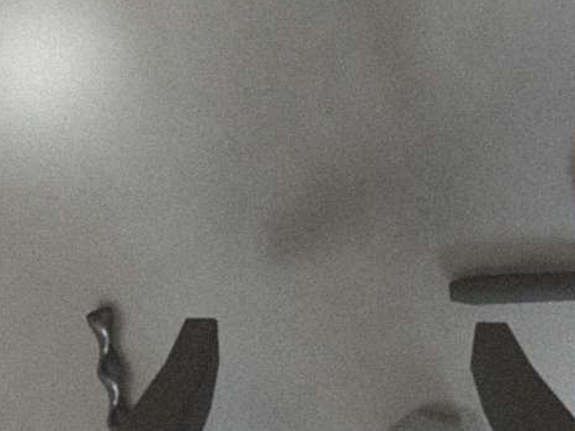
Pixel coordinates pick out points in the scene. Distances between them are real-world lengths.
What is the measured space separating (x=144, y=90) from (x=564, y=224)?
123 millimetres

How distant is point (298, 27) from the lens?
0.20 metres

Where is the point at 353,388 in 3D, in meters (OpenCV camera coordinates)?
(0.021, 0.055, 0.247)

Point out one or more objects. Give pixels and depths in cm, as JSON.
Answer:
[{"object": "plug", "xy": [537, 287], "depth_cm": 21.9}]

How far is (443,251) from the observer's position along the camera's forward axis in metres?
0.22

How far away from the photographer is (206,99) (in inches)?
8.19

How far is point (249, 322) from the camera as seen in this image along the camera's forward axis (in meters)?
0.24

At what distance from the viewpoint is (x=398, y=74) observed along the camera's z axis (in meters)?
0.20

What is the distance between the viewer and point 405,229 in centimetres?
22.2

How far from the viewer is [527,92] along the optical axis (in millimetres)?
202

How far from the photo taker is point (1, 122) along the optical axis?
21.4 cm

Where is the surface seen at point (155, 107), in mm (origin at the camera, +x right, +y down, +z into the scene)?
(-35, -29, 210)
